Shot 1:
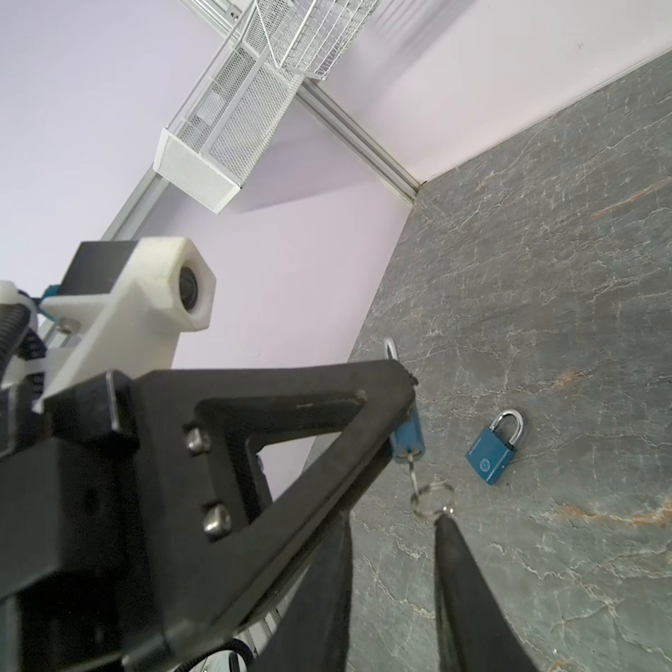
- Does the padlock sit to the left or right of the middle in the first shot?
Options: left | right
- right
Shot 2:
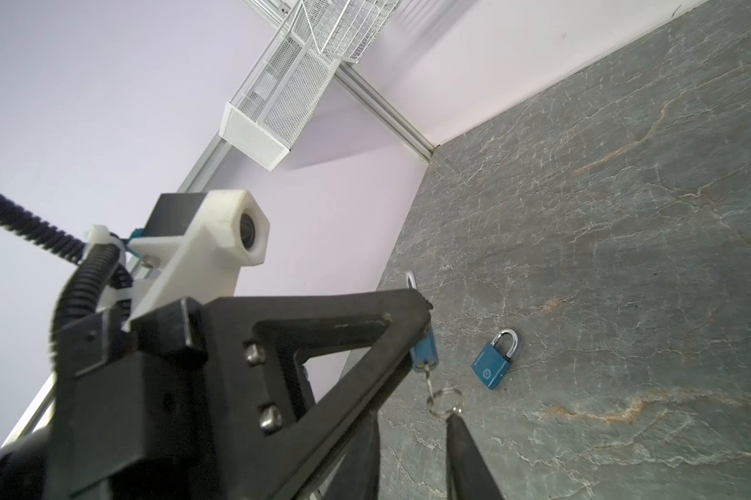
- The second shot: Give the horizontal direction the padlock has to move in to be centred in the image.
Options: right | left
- left
